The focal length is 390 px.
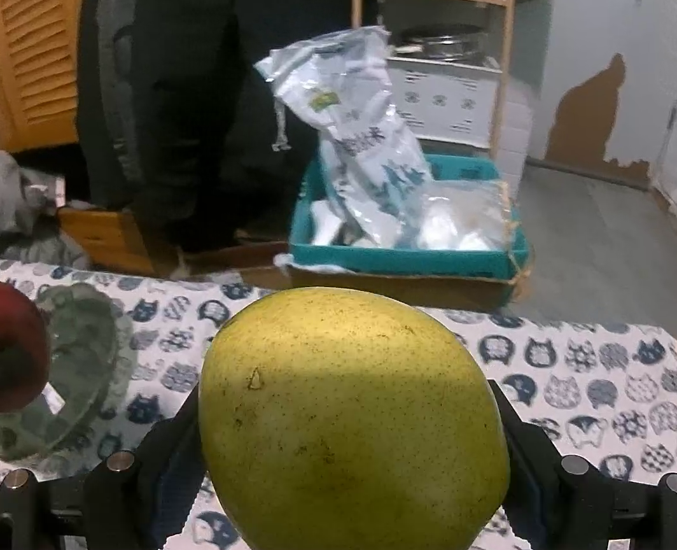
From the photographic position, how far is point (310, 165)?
2.209 feet

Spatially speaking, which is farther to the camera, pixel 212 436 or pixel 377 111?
pixel 377 111

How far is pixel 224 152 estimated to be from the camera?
0.677 metres

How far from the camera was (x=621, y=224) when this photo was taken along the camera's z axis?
1203 millimetres

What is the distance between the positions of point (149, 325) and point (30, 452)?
8.49 inches

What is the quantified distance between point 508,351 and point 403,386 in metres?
0.356

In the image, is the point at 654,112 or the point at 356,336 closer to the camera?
the point at 356,336

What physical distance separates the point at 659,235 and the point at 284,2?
1.508 meters

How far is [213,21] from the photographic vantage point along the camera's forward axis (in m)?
0.492

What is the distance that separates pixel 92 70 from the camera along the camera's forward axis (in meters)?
0.543

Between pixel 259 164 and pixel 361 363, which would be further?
pixel 259 164

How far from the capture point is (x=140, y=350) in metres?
0.390

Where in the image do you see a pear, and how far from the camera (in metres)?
[355,437], 0.060 metres

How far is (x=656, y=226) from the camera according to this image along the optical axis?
3.923 feet

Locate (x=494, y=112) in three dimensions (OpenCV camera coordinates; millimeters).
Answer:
(298, -314, 667)

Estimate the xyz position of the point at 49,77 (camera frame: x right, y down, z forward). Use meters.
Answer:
(-0.660, -0.452, 0.629)

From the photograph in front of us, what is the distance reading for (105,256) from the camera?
3.198ft
